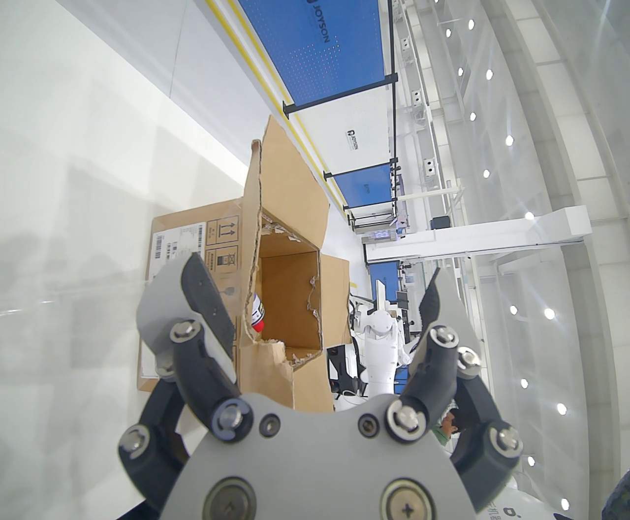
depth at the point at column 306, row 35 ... 173 centimetres.
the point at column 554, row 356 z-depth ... 459 centimetres.
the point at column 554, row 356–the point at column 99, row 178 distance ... 710 centimetres.
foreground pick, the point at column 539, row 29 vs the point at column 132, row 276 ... The point at column 132, row 276.
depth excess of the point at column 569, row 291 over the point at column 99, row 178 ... 407 centimetres.
